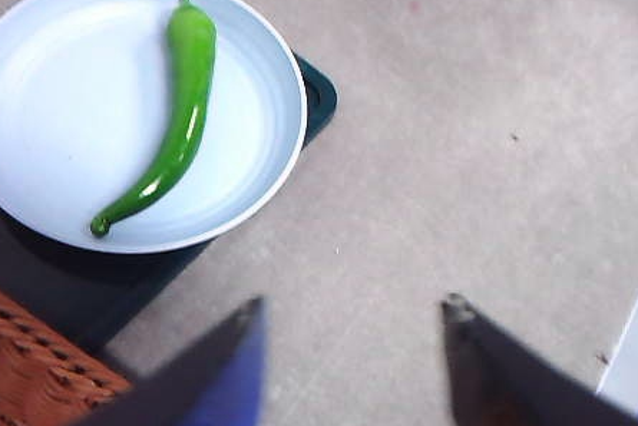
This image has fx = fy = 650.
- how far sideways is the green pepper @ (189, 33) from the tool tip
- Left: 10.7 centimetres.
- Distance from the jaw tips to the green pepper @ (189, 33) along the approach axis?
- 31.6 centimetres.
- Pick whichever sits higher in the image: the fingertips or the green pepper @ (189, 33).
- The green pepper @ (189, 33).
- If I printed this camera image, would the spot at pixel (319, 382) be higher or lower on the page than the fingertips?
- Lower.
